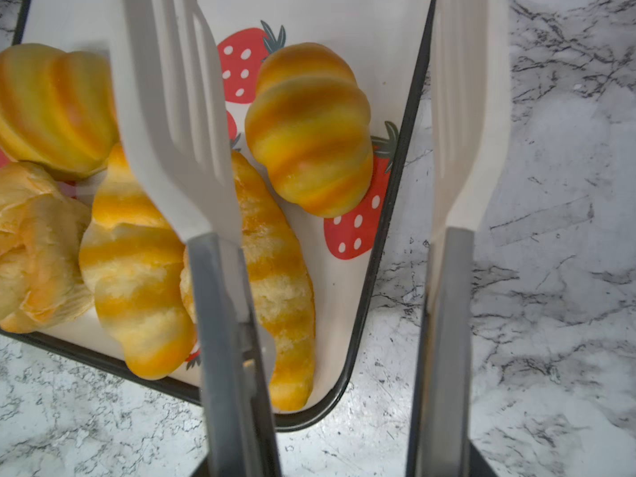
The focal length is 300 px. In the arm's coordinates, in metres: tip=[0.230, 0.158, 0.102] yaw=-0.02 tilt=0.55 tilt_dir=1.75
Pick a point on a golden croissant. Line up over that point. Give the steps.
Golden croissant: pixel (280, 283)
Spot straight below the gripper: (359, 353)
Gap right in the picture ~ -0.037 m
Gap up in the picture ~ 0.037 m
Picture right, in the arm's axes = (cos(yaw), sin(yaw)) = (cos(-0.02), sin(-0.02)) = (1.000, -0.020)
Picture up, in the arm's axes = (-sin(yaw), cos(yaw)) = (0.020, 1.000)
Move = gap right * picture right + gap up * picture up = -0.037 * (1.000, -0.020) + 0.037 * (0.020, 1.000) = (-0.036, 0.038) m
New position = tip + move = (0.230, 0.158) + (-0.036, 0.038) = (0.194, 0.196) m
Distance to move = sqrt((-0.036)**2 + 0.038**2) = 0.052 m
Already lined up (within 0.02 m)? 0.052 >= 0.02, so no
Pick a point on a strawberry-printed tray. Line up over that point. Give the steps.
Strawberry-printed tray: pixel (373, 25)
Spot straight below the gripper: (359, 353)
Gap right in the picture ~ 0.009 m
Gap up in the picture ~ 0.186 m
Picture right, in the arm's axes = (cos(yaw), sin(yaw)) = (cos(-0.02), sin(-0.02)) = (1.000, -0.020)
Picture up, in the arm's axes = (-sin(yaw), cos(yaw)) = (0.020, 1.000)
Move = gap right * picture right + gap up * picture up = 0.009 * (1.000, -0.020) + 0.186 * (0.020, 1.000) = (0.013, 0.186) m
New position = tip + move = (0.230, 0.158) + (0.013, 0.186) = (0.243, 0.344) m
Distance to move = sqrt(0.013**2 + 0.186**2) = 0.186 m
Already lined up (within 0.02 m)? 0.186 >= 0.02, so no
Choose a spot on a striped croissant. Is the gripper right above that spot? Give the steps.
Striped croissant: pixel (132, 248)
Spot straight below the gripper: (359, 353)
Gap right in the picture ~ -0.119 m
Gap up in the picture ~ 0.055 m
Picture right, in the arm's axes = (cos(yaw), sin(yaw)) = (cos(-0.02), sin(-0.02)) = (1.000, -0.020)
Picture up, in the arm's axes = (-sin(yaw), cos(yaw)) = (0.020, 1.000)
Move = gap right * picture right + gap up * picture up = -0.119 * (1.000, -0.020) + 0.055 * (0.020, 1.000) = (-0.118, 0.057) m
New position = tip + move = (0.230, 0.158) + (-0.118, 0.057) = (0.112, 0.215) m
Distance to move = sqrt((-0.118)**2 + 0.057**2) = 0.131 m
Lined up (within 0.02 m)? 0.131 >= 0.02, so no
